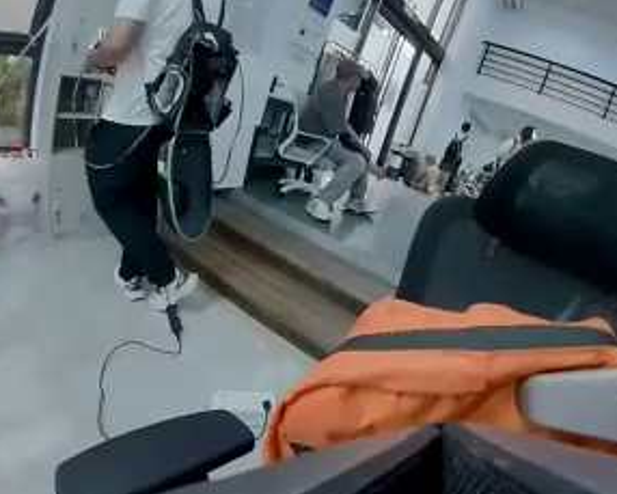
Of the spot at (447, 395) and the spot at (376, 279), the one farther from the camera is the spot at (376, 279).
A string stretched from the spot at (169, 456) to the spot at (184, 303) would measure 1.46m.
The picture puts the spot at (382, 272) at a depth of 2.06m.
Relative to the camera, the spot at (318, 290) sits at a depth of 1.90m.
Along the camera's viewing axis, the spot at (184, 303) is 1.75m out.
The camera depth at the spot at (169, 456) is 0.37m.
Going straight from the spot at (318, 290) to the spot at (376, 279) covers 0.38m.
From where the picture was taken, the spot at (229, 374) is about 1.36m away.
